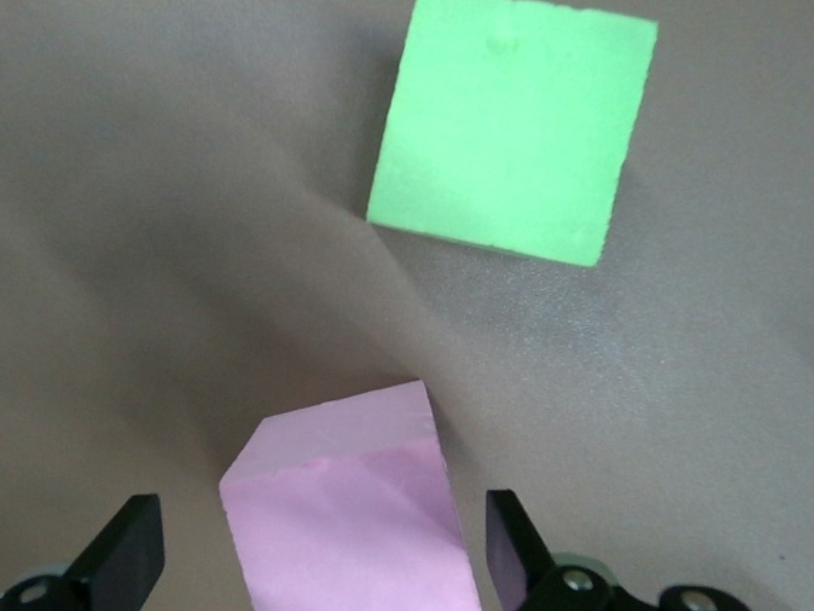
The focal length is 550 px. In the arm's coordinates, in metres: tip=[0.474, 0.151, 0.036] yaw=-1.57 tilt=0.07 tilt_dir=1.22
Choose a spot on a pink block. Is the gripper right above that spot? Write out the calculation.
Pink block: at (345, 524)
Going straight down, the gripper lands at: (325, 499)
Gap right in the picture: about 0.007 m
Gap up in the picture: about 0.002 m
Picture right, in the arm's axes = (cos(yaw), sin(yaw)) = (cos(-1.57), sin(-1.57)) = (0.001, -1.000)
Picture up, in the arm's axes = (-sin(yaw), cos(yaw)) = (1.000, 0.001)
Move = gap right * picture right + gap up * picture up = 0.007 * (0.001, -1.000) + 0.002 * (1.000, 0.001) = (0.002, -0.007) m
Goal = tip + move = (0.474, 0.151) + (0.002, -0.007) = (0.476, 0.144) m
Distance to move = sqrt(0.002^2 + (-0.007)^2) = 0.007 m
Lined up (within 0.02 m)? 0.007 < 0.02, so yes
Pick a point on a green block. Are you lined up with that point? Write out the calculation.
Green block: at (515, 118)
Going straight down, the gripper lands at: (325, 499)
Gap right in the picture: about 0.051 m
Gap up in the picture: about 0.105 m
Picture right, in the arm's axes = (cos(yaw), sin(yaw)) = (cos(-1.57), sin(-1.57)) = (0.001, -1.000)
Picture up, in the arm's axes = (-sin(yaw), cos(yaw)) = (1.000, 0.001)
Move = gap right * picture right + gap up * picture up = 0.051 * (0.001, -1.000) + 0.105 * (1.000, 0.001) = (0.105, -0.051) m
Goal = tip + move = (0.474, 0.151) + (0.105, -0.051) = (0.579, 0.100) m
Distance to move = sqrt(0.105^2 + (-0.051)^2) = 0.117 m
Lined up (within 0.02 m)? 0.117 >= 0.02, so no
